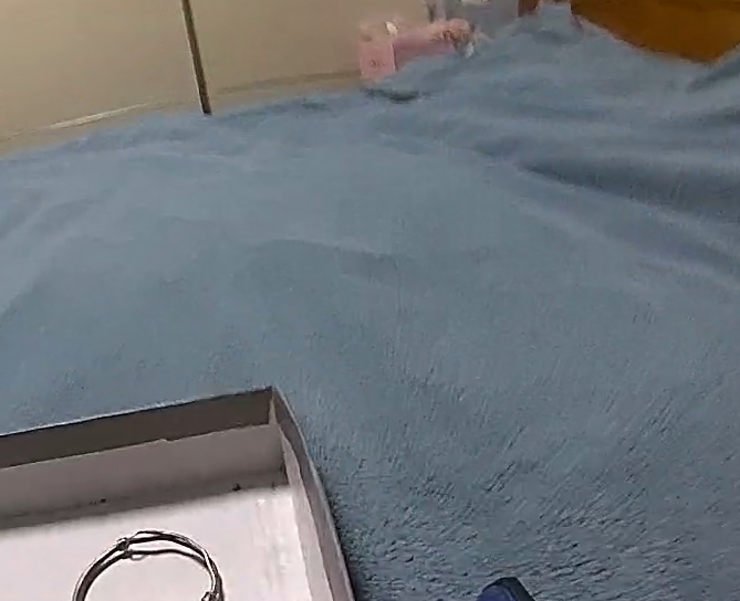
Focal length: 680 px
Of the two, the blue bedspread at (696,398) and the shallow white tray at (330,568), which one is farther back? blue bedspread
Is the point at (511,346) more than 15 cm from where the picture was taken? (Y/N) Y
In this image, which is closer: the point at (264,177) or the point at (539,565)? point at (539,565)
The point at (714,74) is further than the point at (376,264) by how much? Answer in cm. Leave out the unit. 32.1
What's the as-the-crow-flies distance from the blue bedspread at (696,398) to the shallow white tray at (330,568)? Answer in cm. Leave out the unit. 18.7
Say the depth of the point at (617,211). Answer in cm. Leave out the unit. 51.9
